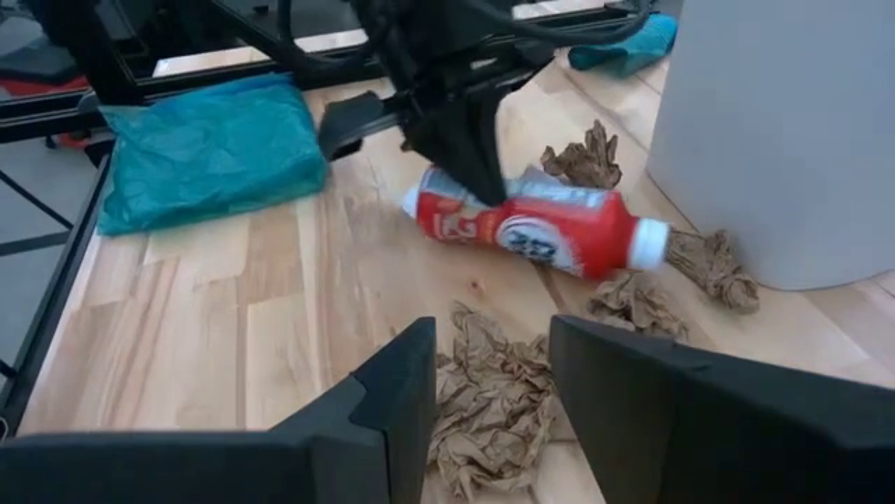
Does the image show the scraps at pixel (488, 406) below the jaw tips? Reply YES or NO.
YES
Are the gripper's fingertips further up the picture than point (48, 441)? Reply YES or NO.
YES
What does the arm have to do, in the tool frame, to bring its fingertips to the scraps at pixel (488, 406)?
right 1.1 cm / down 11.4 cm / forward 11.4 cm
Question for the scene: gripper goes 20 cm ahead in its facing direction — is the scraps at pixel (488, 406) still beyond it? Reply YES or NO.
NO
